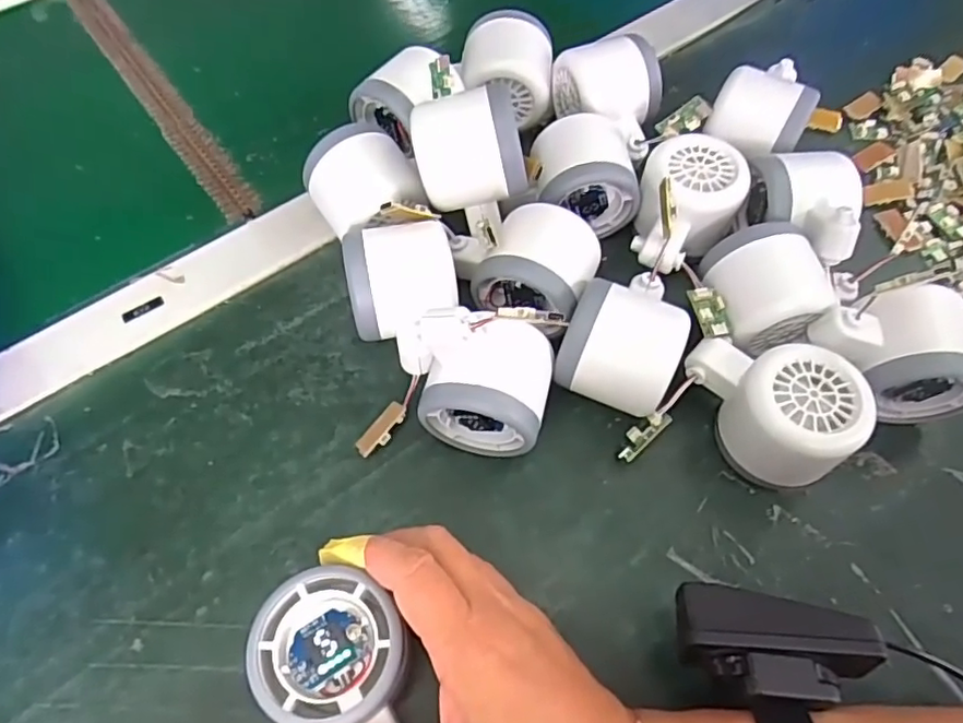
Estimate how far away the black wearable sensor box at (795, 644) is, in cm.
24.5
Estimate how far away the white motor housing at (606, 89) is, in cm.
41.5
